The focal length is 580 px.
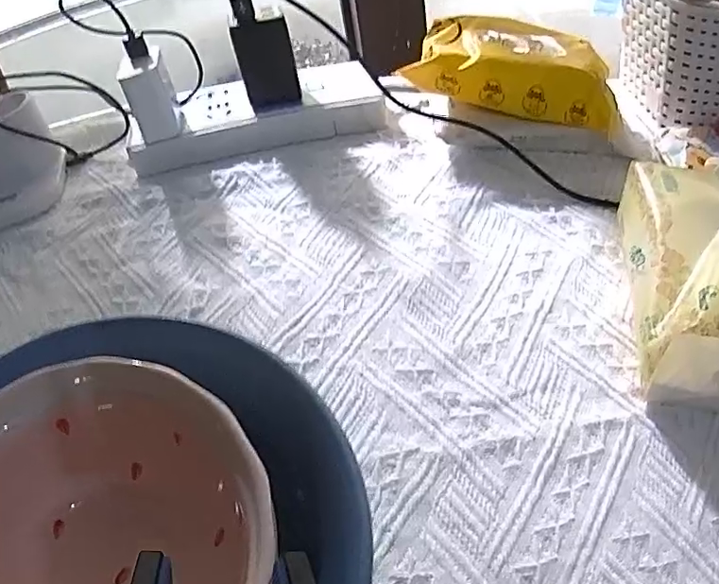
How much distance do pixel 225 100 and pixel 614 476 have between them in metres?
0.360

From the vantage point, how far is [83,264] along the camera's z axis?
1.124 feet

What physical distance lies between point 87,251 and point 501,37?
12.54 inches

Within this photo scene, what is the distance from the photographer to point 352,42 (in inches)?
21.91

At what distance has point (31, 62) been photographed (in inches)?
66.09

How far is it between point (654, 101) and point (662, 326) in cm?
24.6

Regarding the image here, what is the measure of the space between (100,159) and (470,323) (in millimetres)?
321

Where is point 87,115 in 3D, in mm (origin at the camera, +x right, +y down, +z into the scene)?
(-227, -166, 461)

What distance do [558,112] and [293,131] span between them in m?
0.186

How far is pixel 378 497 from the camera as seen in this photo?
225mm

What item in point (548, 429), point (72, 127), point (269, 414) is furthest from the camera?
point (72, 127)

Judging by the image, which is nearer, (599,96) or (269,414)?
(269,414)

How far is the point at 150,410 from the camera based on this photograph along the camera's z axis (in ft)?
0.567

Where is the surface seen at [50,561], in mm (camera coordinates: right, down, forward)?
(-108, 94, 168)

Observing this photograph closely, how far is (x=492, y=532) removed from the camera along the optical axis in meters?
0.212

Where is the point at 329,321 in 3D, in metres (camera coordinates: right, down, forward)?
(-0.015, 0.015, 0.294)

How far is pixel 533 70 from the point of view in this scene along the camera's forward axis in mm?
358

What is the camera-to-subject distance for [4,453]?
0.538 ft

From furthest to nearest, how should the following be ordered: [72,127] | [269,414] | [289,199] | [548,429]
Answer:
[72,127] > [289,199] > [548,429] > [269,414]

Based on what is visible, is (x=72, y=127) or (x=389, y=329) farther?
(x=72, y=127)

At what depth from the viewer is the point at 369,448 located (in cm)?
24.1

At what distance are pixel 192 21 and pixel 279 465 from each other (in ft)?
6.291

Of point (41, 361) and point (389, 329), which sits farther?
point (389, 329)
